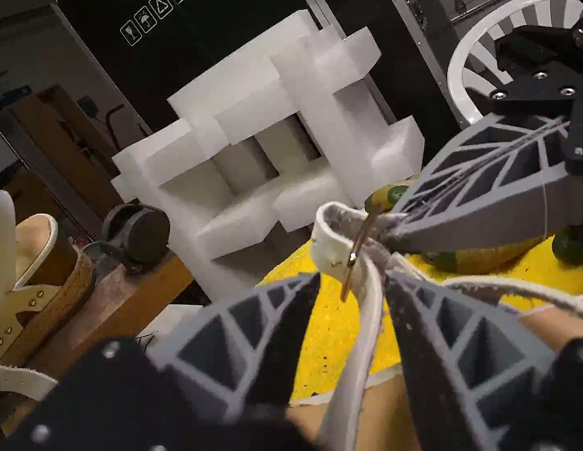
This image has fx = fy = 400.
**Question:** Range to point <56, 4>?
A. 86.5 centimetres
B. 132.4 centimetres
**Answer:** B

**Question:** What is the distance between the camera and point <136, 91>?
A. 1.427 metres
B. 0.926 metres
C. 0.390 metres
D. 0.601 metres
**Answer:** A

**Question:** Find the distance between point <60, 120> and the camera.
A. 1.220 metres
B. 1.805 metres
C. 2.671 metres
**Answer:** C

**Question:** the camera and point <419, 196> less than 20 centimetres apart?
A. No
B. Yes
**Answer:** B

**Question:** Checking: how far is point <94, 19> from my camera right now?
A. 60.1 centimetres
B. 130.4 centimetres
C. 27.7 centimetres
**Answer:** B

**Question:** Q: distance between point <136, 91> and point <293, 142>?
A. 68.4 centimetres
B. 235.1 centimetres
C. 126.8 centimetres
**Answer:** A

